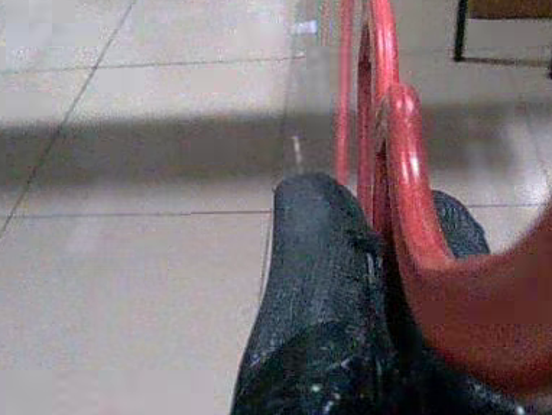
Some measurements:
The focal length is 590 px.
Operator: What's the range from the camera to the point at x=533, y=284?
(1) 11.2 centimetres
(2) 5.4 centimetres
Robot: (2) 5.4 centimetres
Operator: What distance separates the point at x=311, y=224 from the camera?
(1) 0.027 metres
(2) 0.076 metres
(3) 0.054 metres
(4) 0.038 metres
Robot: (2) 0.076 metres
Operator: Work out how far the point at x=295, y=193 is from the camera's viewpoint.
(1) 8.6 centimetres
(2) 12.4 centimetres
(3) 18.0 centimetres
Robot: (1) 8.6 centimetres
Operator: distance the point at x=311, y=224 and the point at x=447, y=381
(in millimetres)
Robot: 25 millimetres
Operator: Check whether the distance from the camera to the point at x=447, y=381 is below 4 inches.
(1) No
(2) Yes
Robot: (2) Yes
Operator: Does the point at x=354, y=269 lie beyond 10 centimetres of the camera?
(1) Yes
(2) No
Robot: (2) No
